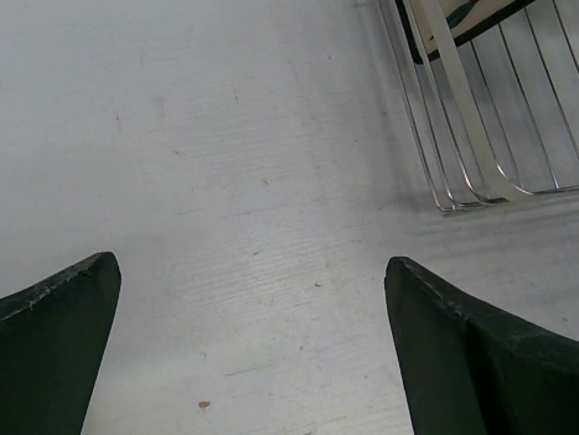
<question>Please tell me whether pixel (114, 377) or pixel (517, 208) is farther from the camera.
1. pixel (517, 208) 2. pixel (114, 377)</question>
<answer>1</answer>
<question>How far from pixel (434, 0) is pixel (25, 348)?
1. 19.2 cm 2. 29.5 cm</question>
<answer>2</answer>
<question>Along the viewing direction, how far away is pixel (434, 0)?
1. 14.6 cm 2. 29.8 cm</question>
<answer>2</answer>
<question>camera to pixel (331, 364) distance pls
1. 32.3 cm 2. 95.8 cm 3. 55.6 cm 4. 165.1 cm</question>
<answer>1</answer>
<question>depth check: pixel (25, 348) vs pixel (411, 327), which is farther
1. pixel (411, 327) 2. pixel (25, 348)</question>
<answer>1</answer>
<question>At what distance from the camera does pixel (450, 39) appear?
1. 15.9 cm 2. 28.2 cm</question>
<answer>2</answer>
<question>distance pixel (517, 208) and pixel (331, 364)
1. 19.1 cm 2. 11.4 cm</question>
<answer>1</answer>
